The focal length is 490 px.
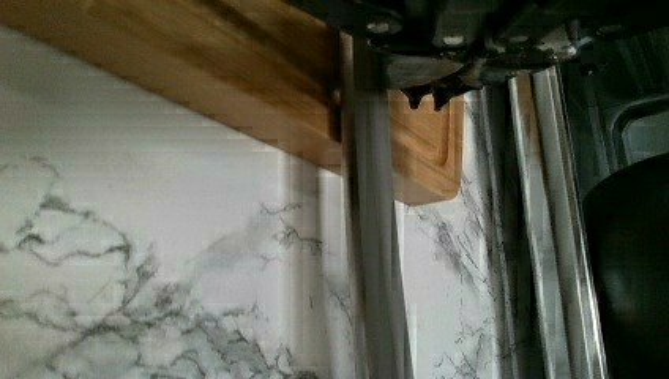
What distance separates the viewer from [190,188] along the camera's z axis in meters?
0.139

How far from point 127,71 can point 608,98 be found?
1.559 ft

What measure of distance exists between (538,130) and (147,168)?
25.5 cm

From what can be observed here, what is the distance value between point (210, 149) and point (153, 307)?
0.048 m

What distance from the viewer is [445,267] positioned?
0.841 feet

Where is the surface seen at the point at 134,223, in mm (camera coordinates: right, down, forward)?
(-52, 10, 124)

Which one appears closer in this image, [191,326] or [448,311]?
[191,326]

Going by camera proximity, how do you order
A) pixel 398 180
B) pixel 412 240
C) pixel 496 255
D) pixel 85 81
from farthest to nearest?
pixel 496 255
pixel 412 240
pixel 398 180
pixel 85 81

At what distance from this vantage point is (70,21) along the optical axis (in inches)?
4.17

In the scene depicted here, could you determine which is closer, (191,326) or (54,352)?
(54,352)

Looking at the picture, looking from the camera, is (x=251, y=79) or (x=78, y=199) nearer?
(x=78, y=199)

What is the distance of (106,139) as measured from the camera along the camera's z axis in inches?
4.80

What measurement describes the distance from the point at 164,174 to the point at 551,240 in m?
0.236

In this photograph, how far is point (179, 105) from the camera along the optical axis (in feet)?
0.461

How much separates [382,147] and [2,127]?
9.9cm

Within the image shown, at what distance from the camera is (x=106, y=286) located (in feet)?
0.378

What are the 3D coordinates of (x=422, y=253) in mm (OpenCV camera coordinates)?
(39, 34, 239)

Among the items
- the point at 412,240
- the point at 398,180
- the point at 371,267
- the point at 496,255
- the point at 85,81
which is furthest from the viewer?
the point at 496,255

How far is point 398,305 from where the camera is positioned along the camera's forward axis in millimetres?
142

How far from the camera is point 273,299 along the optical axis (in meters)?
0.156

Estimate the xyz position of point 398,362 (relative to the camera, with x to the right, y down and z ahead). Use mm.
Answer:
(16, 49, 135)

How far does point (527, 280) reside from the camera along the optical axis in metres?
0.341
